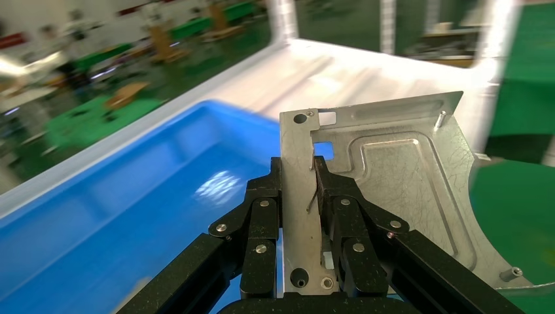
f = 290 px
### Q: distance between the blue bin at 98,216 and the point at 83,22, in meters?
~3.829 m

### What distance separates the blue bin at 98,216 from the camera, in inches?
Roughly 13.1 in from the viewpoint.

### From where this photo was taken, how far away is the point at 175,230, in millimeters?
It's 323 mm away.

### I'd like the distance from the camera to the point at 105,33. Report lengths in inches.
130.5 in, roughly.

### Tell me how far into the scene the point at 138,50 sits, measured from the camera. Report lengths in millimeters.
Somewhere near 3382 mm.

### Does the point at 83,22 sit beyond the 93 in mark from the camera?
yes

